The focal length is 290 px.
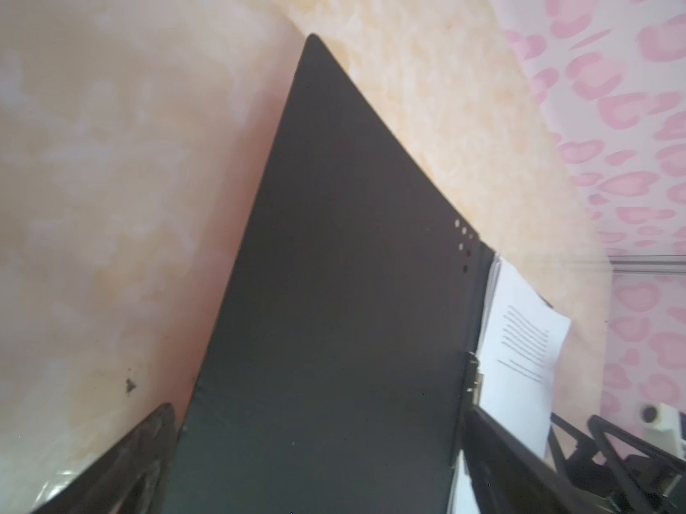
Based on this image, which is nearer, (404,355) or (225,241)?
(225,241)

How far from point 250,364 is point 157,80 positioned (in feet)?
0.413

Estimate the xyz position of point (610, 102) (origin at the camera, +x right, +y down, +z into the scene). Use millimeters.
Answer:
(376, -205, 444)

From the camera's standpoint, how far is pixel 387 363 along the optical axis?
0.671ft

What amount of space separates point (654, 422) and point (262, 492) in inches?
19.33

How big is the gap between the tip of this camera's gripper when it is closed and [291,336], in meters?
0.063

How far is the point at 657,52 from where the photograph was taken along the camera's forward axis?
378 millimetres

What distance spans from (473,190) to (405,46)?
0.140 metres

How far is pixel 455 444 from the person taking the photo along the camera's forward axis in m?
0.264

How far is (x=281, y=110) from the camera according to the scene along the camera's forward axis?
0.507 feet

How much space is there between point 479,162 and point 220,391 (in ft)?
0.979

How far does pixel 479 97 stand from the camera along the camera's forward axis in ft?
0.995

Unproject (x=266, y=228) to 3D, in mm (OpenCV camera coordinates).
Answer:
(-40, -13, 145)

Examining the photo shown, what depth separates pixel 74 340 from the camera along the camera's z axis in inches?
3.89

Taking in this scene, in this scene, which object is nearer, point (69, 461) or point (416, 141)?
point (69, 461)

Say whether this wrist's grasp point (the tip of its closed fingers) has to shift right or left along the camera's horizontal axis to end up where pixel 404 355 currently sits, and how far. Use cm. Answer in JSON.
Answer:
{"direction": "right", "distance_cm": 5.3}

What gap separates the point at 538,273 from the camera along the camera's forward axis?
415mm

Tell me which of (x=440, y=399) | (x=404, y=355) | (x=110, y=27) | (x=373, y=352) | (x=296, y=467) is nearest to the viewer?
(x=110, y=27)

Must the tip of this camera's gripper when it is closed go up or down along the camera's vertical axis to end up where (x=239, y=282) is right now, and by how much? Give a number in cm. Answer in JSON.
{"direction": "up", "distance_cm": 3.9}

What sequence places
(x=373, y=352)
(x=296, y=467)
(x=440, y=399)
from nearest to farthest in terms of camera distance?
(x=296, y=467) < (x=373, y=352) < (x=440, y=399)

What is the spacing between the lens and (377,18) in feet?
0.672

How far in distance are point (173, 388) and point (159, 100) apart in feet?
0.382

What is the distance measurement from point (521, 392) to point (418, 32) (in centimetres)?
37.8

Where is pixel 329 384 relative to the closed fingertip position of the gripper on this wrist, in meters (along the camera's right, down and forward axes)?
(0.000, 0.019, 0.076)

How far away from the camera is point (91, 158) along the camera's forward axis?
0.102 metres

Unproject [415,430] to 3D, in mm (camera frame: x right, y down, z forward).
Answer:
(54, 124, 226)
